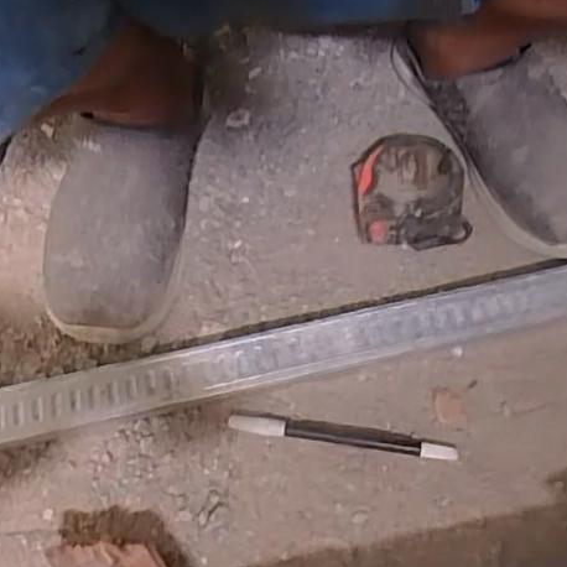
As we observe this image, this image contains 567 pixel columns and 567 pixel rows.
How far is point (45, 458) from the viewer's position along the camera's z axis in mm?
477

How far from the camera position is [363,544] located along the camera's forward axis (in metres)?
0.44

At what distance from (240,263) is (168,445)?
0.14 m

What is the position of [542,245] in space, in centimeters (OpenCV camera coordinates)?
(18.4, -2.7, 50.5)

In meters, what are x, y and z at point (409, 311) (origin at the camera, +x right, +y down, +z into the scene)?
(0.086, 0.019, 0.490)

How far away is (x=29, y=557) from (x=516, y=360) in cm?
33.6

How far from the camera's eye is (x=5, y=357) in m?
0.51

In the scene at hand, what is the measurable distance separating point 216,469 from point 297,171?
0.796 feet

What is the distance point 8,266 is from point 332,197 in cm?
25.1

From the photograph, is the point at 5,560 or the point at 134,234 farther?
the point at 134,234

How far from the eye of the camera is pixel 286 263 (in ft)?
1.75

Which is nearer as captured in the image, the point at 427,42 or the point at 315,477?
the point at 315,477

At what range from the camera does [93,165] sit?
0.52 meters

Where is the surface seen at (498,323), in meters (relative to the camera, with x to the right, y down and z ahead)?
(0.143, 0.027, 0.479)

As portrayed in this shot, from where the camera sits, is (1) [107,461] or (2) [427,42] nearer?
(1) [107,461]

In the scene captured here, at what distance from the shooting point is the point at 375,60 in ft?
2.08

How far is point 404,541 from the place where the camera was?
0.44 meters

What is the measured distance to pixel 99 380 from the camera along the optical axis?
475 mm

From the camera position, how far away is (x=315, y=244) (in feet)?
1.77

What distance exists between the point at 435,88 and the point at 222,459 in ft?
1.04
